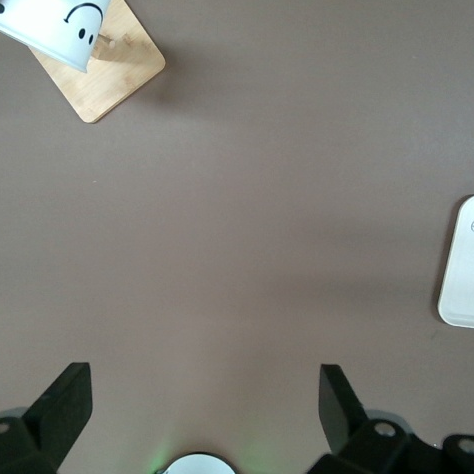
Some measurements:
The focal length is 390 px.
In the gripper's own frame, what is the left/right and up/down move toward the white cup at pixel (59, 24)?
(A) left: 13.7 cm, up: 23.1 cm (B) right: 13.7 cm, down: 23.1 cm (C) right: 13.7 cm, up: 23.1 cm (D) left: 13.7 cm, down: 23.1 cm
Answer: A
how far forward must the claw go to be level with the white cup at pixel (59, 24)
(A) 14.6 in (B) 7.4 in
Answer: B
